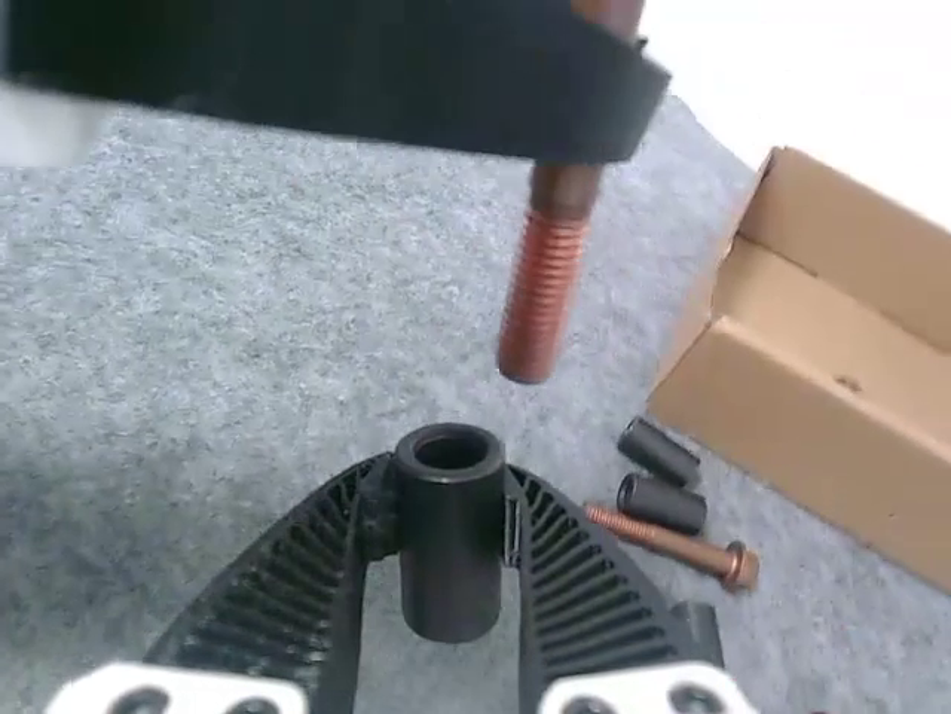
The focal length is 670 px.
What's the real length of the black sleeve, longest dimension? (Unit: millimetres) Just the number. 42
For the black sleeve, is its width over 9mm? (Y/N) Y
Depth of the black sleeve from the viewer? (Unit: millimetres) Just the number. 117
